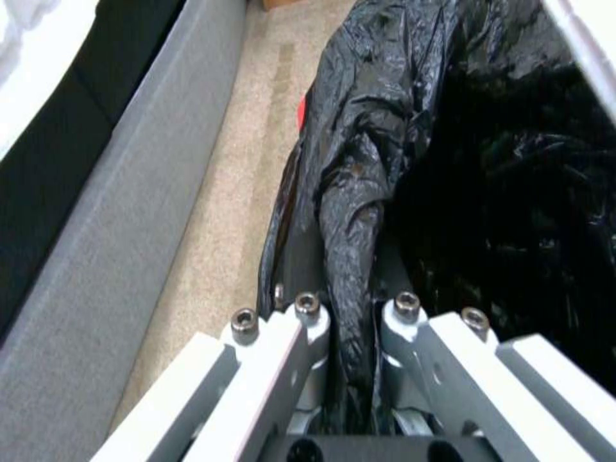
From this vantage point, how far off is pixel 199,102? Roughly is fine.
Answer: The z-distance from the camera to pixel 199,102 is 683 mm.
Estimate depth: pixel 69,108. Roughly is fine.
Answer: In camera coordinates, pixel 69,108 has a depth of 423 mm.
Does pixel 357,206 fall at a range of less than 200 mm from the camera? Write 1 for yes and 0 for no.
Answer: 1
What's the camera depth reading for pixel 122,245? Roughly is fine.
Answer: Pixel 122,245 is at a depth of 475 mm.
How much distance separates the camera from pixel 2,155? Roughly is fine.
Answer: The camera is separated from pixel 2,155 by 302 mm.
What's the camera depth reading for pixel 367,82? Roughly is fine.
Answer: Judging by eye, pixel 367,82 is 124 mm from the camera.
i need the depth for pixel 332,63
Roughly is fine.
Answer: The range from the camera to pixel 332,63 is 133 mm.
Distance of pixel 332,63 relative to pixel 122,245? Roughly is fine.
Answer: The straight-line distance between pixel 122,245 and pixel 332,63 is 456 mm.
